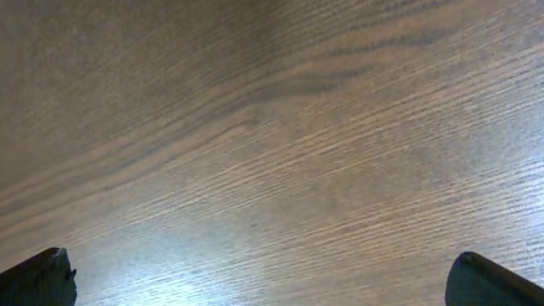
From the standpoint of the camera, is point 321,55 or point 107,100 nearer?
point 321,55

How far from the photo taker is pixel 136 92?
0.231 meters

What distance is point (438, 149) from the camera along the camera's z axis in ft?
0.628

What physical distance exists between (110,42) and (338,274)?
0.607 feet

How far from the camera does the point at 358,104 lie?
195 mm

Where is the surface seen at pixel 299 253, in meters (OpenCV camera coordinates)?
(0.015, 0.057, 0.234)

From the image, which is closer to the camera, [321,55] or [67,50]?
[321,55]

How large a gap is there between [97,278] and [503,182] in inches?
10.52

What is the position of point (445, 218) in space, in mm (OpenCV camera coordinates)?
(85, 32, 202)

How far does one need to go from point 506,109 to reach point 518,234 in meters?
0.061

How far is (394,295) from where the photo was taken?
0.225 metres

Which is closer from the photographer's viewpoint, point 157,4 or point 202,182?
point 157,4

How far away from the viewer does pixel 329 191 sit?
216 millimetres

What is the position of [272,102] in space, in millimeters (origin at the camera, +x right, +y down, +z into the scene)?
(0, -27, 208)

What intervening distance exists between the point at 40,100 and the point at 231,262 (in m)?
0.161

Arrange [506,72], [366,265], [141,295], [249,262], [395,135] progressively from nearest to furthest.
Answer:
[506,72], [395,135], [366,265], [249,262], [141,295]

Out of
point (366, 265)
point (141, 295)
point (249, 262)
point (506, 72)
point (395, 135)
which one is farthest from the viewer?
point (141, 295)

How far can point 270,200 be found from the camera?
0.748 feet

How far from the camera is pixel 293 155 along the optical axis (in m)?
0.215

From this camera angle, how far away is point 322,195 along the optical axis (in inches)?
8.55

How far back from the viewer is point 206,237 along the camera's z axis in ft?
0.821

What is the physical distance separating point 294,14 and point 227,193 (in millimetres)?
107

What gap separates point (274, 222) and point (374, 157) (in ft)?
0.226
